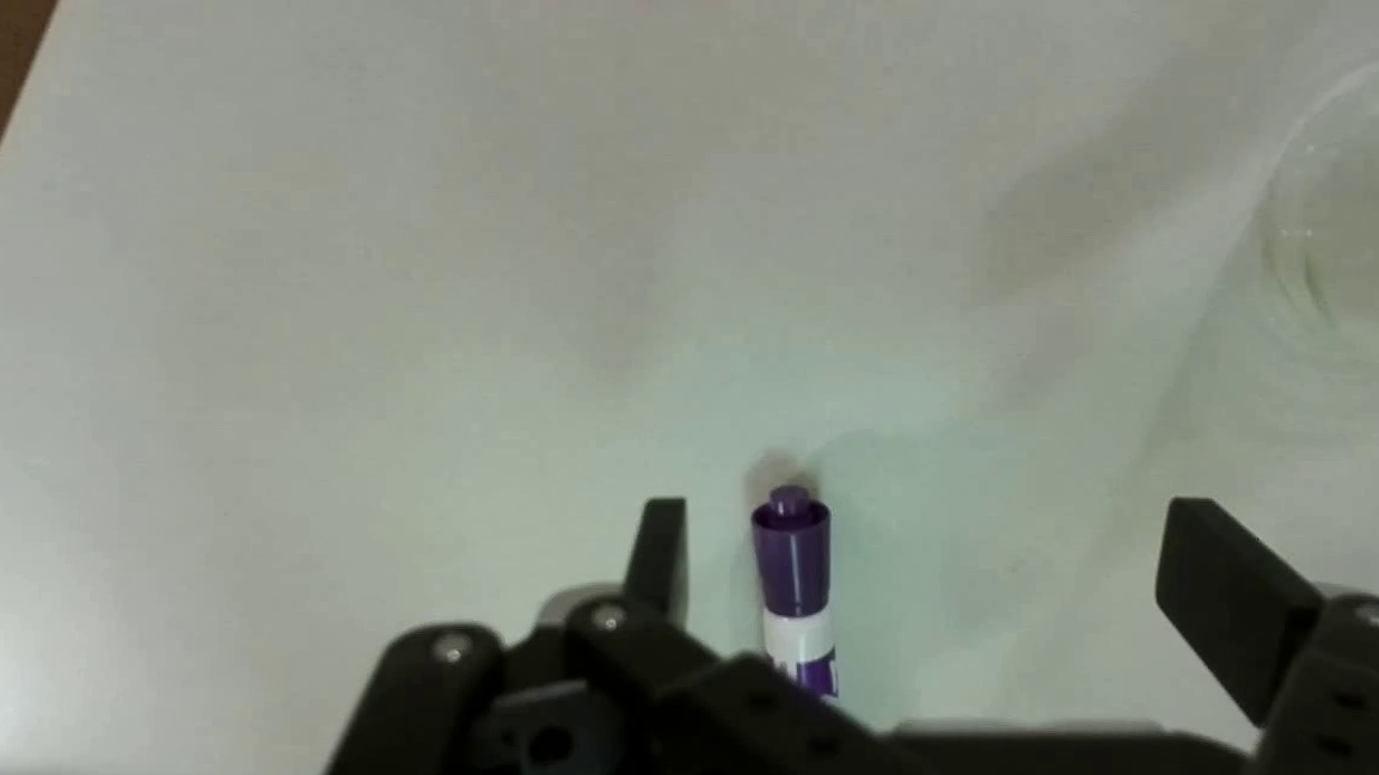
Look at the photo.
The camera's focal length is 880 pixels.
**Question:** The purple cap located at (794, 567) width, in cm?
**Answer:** 1.7 centimetres.

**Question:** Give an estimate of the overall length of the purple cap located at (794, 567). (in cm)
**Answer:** 3.0 centimetres.

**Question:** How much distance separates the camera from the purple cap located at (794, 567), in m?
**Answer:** 0.199 metres.

